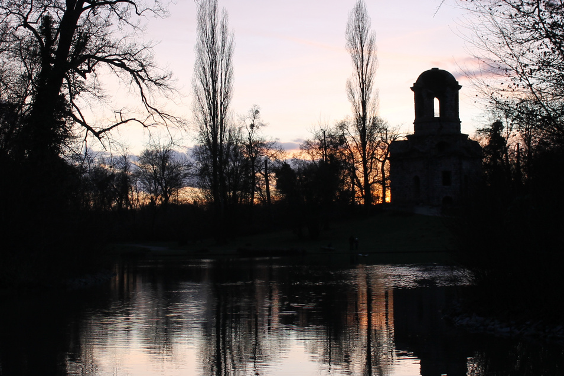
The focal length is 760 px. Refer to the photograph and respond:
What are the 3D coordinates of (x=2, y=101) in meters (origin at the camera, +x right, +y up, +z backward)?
(-8.34, 2.60, -22.99)

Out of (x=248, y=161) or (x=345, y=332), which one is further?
(x=248, y=161)

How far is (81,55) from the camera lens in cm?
2647

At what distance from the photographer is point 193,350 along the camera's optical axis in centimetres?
1098

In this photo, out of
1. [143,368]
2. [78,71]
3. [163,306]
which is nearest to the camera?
[143,368]

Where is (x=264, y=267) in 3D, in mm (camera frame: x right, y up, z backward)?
(-770, -3486, -33653)

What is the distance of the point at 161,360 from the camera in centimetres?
1015

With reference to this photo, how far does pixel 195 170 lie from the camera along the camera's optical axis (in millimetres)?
71000

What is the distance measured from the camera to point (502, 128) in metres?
17.1

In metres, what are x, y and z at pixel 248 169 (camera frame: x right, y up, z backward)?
(-3.16, 1.73, -71.98)

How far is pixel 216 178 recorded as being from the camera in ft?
177

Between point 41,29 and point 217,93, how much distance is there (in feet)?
88.6

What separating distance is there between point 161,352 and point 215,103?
43.3m

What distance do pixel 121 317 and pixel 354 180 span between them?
2387 inches

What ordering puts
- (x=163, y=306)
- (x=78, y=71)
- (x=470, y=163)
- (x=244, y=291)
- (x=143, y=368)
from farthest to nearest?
(x=470, y=163)
(x=78, y=71)
(x=244, y=291)
(x=163, y=306)
(x=143, y=368)

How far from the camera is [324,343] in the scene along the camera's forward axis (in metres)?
11.5

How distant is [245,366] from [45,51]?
63.0 feet

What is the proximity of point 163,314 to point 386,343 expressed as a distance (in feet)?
18.9

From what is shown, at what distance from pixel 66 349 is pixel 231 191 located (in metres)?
50.2

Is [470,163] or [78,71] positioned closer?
[78,71]

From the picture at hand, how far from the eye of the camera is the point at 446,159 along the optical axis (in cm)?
6433

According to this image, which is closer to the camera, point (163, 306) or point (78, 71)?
point (163, 306)

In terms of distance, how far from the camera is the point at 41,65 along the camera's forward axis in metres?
25.9
